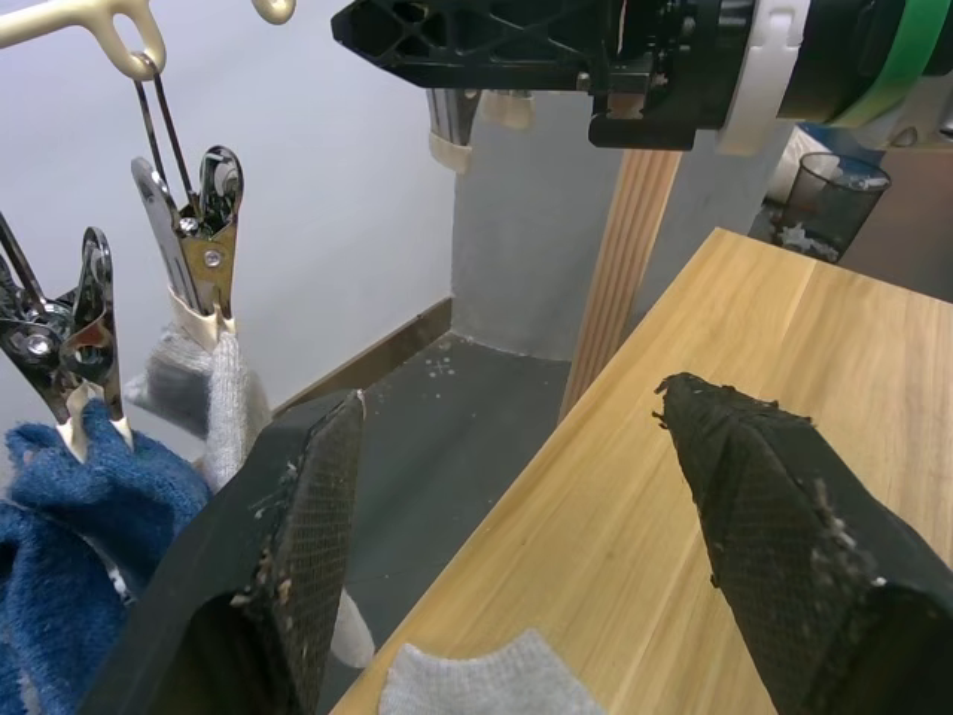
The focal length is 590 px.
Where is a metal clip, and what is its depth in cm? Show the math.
Position in the image: (197, 234)
Edges: (146, 212), (242, 180)
Size in pixels = √((242 − 146)² + (212 − 180)²) = 101 px
Real size ≈ 2.7 cm
Distance = focal length × real size / size in pixels = 590 × 2.7 / 101 = 15.8 cm
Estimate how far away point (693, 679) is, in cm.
26.7
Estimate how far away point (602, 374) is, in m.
0.415
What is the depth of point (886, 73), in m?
0.135
